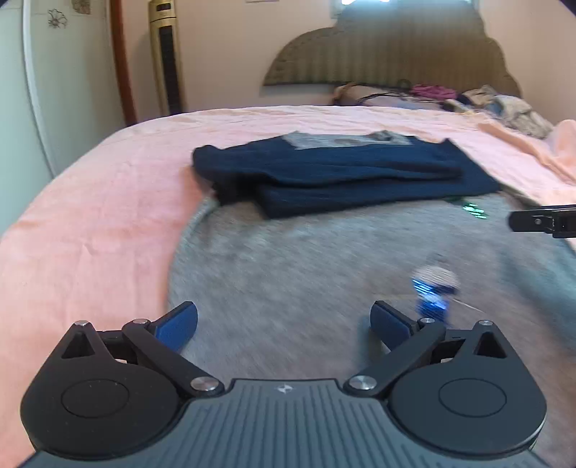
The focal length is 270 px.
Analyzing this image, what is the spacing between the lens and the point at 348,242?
19.9cm

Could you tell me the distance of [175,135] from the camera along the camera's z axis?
17.72 inches

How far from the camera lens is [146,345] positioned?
7.5cm

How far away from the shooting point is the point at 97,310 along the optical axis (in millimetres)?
151

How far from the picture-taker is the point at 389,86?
1236mm

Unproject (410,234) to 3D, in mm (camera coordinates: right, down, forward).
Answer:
(104, -5, 204)

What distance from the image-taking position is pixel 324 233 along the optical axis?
0.684 feet

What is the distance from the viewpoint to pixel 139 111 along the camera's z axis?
117.8 centimetres

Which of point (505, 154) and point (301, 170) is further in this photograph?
point (505, 154)

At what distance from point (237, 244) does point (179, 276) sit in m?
0.050

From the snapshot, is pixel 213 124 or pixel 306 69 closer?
pixel 213 124

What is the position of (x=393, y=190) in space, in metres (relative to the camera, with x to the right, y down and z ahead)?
(0.110, -0.049, 0.251)

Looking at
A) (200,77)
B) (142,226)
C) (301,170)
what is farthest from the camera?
(200,77)

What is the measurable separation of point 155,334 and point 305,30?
4.770 ft

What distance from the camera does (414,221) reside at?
218mm

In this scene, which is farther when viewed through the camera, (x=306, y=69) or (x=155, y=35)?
(x=306, y=69)

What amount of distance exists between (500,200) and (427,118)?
0.403 meters

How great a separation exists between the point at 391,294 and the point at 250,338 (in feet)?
0.295

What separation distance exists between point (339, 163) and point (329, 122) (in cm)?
22.9

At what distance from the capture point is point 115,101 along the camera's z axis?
1030 millimetres

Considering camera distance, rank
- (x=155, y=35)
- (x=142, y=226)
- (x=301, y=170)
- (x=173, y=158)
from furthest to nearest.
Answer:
(x=155, y=35) → (x=173, y=158) → (x=301, y=170) → (x=142, y=226)

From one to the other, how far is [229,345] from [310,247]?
9.2cm

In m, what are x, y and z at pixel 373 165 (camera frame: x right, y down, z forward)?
(0.102, -0.086, 0.289)
